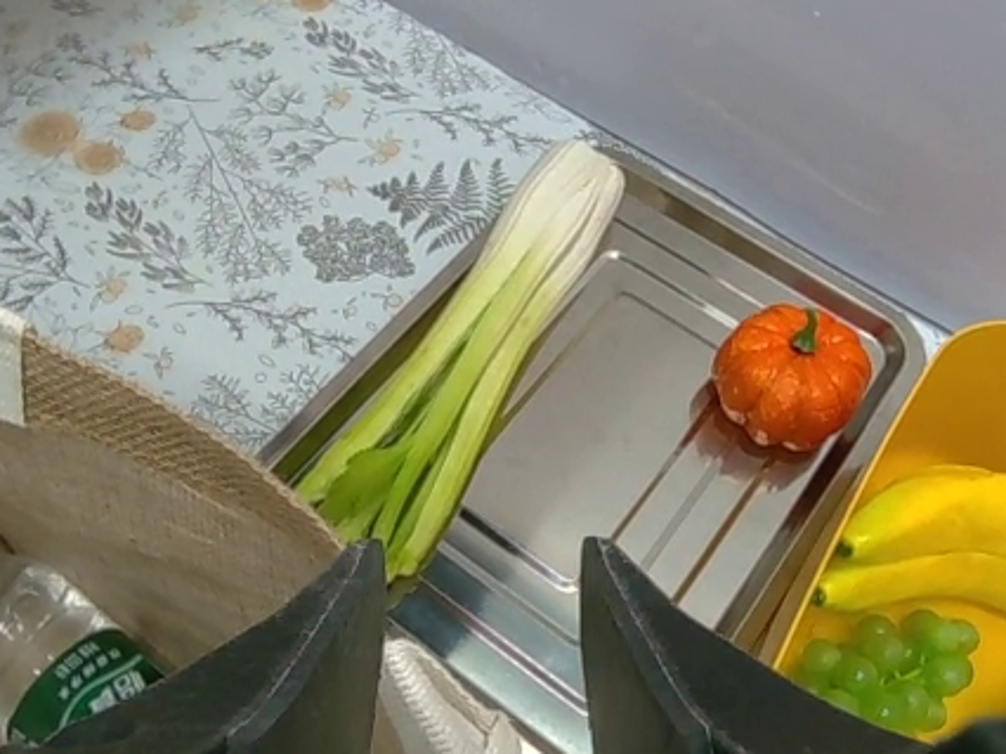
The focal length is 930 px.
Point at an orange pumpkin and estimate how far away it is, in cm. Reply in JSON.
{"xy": [797, 367], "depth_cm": 48.1}
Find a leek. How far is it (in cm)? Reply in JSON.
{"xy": [390, 478], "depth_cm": 46.9}
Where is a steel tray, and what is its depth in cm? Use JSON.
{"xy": [612, 445], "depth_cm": 51.2}
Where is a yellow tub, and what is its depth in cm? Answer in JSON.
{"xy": [969, 414], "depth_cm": 46.1}
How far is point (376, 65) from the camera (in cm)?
64.4
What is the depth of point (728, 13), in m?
0.531
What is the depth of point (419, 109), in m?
0.625
